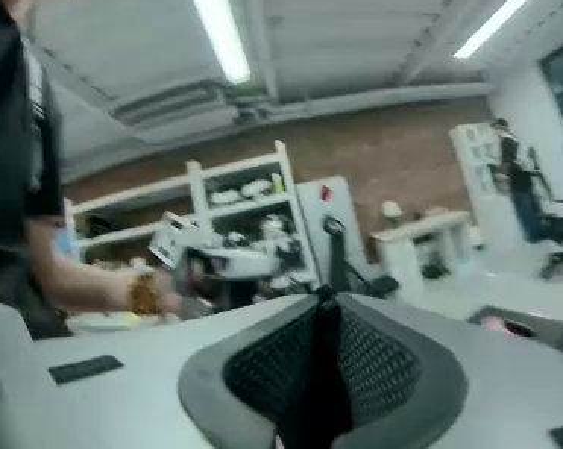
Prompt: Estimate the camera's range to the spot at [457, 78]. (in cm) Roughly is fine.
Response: 255 cm

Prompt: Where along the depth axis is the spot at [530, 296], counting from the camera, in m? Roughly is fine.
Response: 1.29 m

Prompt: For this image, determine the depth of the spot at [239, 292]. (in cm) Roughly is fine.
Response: 28 cm

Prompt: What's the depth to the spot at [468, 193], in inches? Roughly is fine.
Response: 111 in

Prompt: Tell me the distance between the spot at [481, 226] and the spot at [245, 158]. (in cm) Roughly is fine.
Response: 364 cm

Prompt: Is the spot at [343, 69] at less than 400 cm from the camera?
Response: yes

